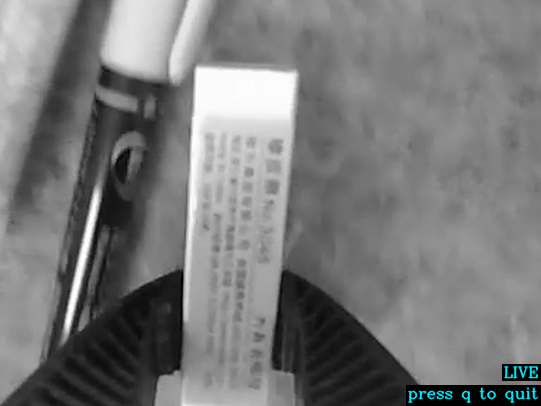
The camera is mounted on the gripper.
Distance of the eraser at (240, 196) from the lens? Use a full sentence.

From the lens, the eraser at (240, 196) is about 104 mm away.

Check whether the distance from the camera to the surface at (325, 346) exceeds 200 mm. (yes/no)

no

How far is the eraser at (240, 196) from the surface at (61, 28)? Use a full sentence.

A string stretched from the eraser at (240, 196) to the surface at (61, 28) would measure 38 mm.

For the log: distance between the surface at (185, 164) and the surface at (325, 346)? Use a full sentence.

The 3D distance between the surface at (185, 164) and the surface at (325, 346) comes to 41 mm.

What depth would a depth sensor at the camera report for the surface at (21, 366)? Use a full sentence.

The camera depth at the surface at (21, 366) is 128 mm.

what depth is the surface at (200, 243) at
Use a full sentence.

From where the picture was taken, the surface at (200, 243) is about 107 mm away.

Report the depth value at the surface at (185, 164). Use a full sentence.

In this image, the depth of the surface at (185, 164) is roughly 116 mm.

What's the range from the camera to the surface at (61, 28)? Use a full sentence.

The surface at (61, 28) lies at roughly 98 mm from the camera.

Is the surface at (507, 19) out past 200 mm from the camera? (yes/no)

no

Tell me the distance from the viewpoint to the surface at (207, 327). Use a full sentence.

The depth of the surface at (207, 327) is 112 mm.

